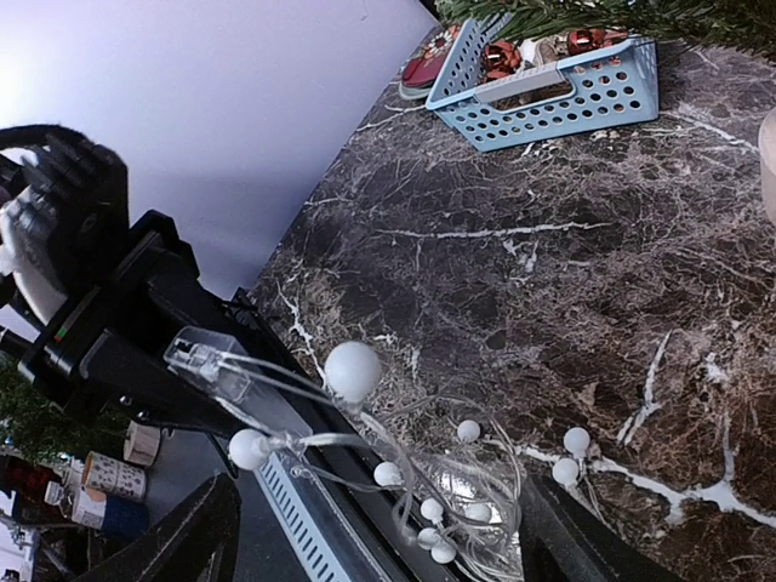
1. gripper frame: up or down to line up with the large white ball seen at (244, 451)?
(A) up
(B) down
(B)
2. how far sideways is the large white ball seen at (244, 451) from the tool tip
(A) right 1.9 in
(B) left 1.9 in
(B)
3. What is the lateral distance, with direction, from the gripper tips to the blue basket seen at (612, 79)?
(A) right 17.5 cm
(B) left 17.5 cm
(A)
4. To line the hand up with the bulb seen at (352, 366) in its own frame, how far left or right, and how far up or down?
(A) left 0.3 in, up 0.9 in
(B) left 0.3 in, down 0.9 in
(A)
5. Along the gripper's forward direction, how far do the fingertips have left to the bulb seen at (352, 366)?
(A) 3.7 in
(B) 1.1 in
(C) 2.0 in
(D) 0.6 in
(B)
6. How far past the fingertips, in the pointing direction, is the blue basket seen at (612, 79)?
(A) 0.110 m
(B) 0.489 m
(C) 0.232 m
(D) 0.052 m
(C)
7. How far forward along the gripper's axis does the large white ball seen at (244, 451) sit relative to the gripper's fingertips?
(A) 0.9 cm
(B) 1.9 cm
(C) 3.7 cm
(C)
